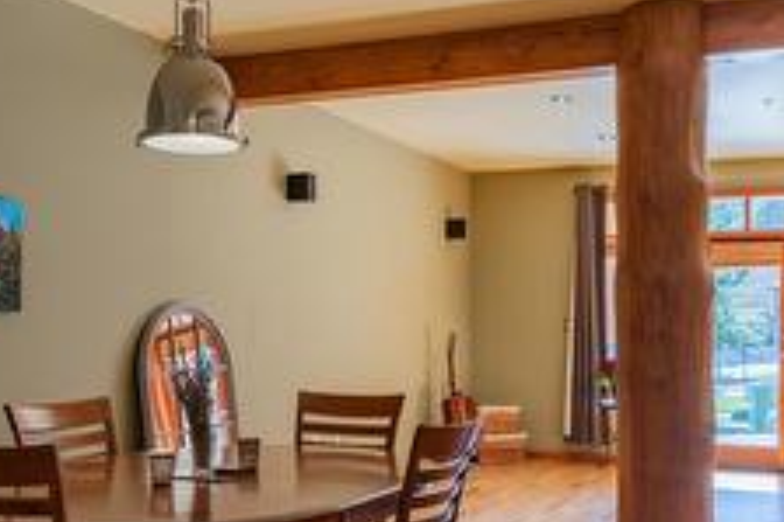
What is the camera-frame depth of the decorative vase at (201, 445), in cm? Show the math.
Edges: (199, 420), (207, 472)
Real size across the line of sight ~ 16.7 cm
Apparent size = sqrt((207 - 199)**2 + (472 - 420)**2) = 53 px
Focal length ~ 940 px
Depth = focal length * real size / apparent size = 940 * 16.7 / 53 = 296.2 cm
